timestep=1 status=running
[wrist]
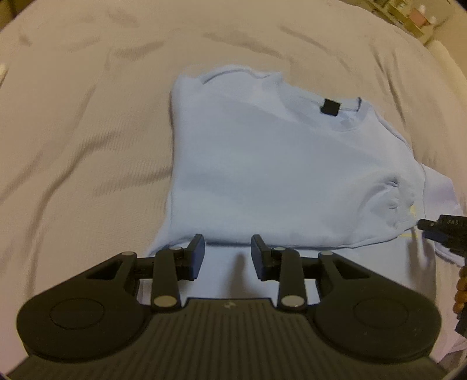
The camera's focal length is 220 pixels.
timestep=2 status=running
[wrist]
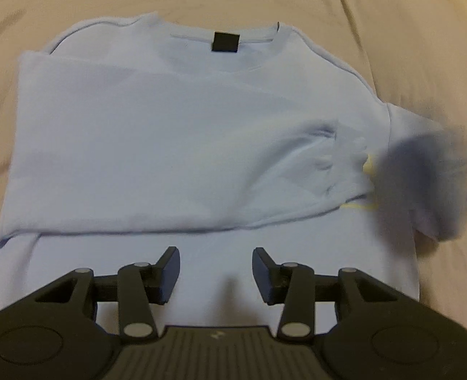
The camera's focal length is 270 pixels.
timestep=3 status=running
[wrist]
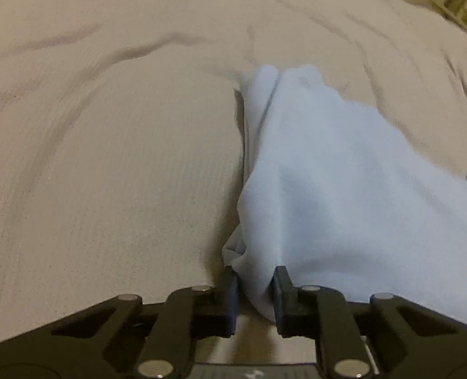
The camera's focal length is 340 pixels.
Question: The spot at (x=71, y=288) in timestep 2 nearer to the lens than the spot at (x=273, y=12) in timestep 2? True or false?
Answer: True.

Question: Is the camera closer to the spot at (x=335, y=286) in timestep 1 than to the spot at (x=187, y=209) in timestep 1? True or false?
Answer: True.

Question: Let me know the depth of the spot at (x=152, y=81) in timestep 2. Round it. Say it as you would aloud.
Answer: Twenty-three centimetres.

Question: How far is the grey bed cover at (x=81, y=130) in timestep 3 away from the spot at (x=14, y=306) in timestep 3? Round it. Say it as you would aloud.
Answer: Eleven centimetres.

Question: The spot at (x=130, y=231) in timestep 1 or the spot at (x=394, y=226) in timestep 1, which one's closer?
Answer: The spot at (x=130, y=231) in timestep 1.

